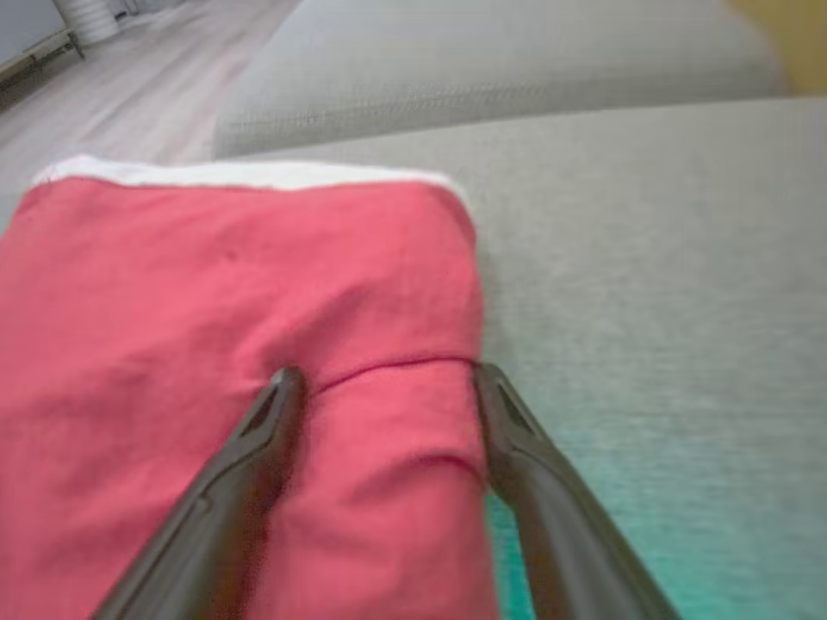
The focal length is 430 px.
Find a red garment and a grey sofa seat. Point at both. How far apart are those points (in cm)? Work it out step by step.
Red garment: pixel (22, 444), depth ~ 8.8 cm
Grey sofa seat: pixel (394, 65), depth ~ 38.9 cm
Difference across the image ~ 29.3 cm
Depth difference = 38.9 - 8.8 = 30.1 cm
Total distance = sqrt(difference across the image**2 + depth difference**2) = sqrt(29.3**2 + 30.1**2) = 42.0 cm
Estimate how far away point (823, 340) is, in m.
0.110
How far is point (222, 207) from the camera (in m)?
0.123
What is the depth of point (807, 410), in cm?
9.8
